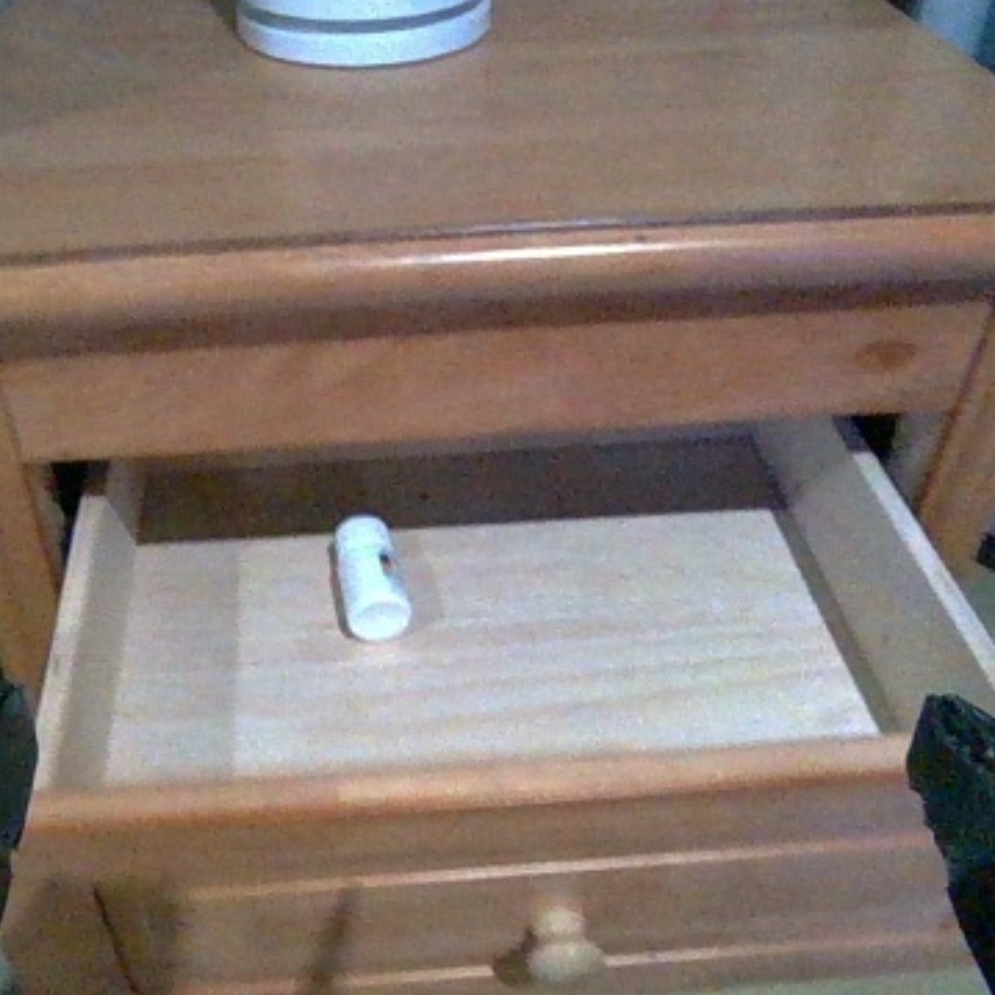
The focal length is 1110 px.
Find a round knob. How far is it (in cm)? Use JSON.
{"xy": [564, 954], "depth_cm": 36.6}
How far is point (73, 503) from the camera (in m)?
0.508
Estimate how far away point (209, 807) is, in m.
0.329
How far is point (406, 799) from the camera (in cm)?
33.0
